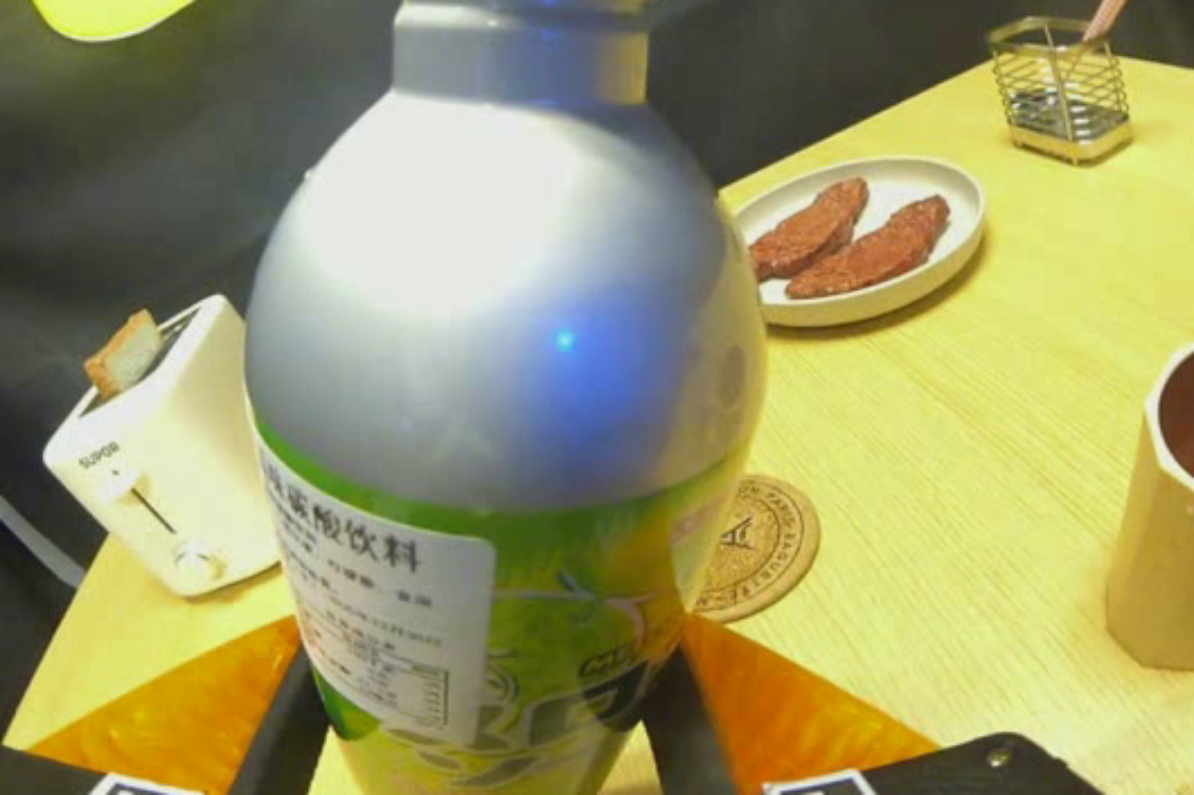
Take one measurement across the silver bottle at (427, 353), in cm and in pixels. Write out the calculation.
True size ≈ 5.8 cm
Edges: (250, 396), (750, 276)
Apparent size = √((750 − 250)² + (396 − 276)²) = 514 px
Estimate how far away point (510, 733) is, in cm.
9.7
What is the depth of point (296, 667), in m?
0.120
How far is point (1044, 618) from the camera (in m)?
0.198
